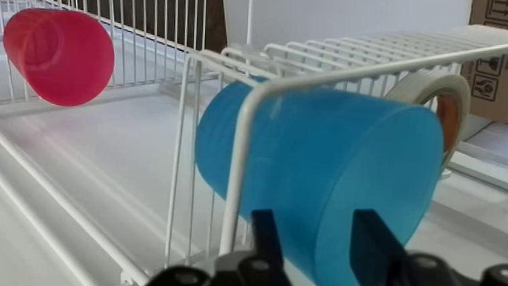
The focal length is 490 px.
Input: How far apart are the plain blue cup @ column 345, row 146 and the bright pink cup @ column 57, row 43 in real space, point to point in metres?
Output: 0.327
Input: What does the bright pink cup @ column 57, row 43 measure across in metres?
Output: 0.089
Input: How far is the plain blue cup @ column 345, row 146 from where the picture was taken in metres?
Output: 0.176
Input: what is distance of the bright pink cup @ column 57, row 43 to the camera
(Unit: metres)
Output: 0.420
